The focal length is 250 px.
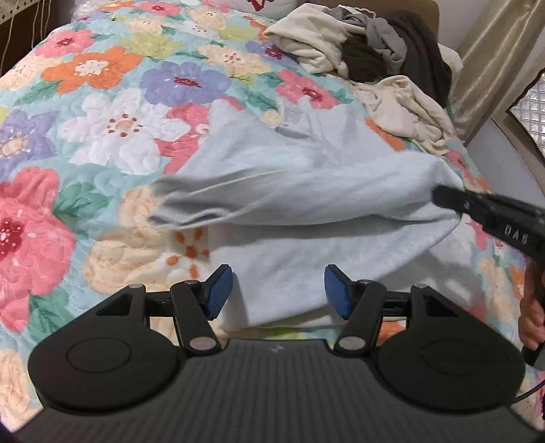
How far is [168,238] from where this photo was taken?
0.610ft

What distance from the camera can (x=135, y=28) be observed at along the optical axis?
427 millimetres

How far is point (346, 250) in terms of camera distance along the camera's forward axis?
18.1cm

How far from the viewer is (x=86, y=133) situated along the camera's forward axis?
23.4cm

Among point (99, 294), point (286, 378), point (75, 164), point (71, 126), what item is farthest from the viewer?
point (71, 126)

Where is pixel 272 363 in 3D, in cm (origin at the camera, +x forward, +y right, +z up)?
(5.5, -0.1, -3.8)

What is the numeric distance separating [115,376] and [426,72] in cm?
89.8

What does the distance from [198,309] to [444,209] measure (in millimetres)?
203

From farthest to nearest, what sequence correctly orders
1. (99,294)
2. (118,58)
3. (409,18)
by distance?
(409,18)
(118,58)
(99,294)

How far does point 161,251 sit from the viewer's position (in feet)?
0.60

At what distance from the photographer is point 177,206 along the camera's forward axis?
6.14 inches

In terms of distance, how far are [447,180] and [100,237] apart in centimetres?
30.0

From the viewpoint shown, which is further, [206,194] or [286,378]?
[206,194]

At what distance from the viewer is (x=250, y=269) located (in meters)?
0.17

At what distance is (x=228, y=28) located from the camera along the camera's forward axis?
58.7cm

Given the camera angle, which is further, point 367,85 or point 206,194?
point 367,85

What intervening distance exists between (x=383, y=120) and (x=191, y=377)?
1.940 feet

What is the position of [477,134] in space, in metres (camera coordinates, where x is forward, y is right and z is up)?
(1.029, 1.126, 0.426)

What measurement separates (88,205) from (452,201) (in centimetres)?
30.3

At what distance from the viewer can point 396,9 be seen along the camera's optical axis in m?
0.73

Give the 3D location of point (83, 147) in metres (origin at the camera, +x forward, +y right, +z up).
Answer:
(0.223, -0.221, 0.074)

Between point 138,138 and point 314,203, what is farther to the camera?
point 138,138

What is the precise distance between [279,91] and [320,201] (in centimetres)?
35.9
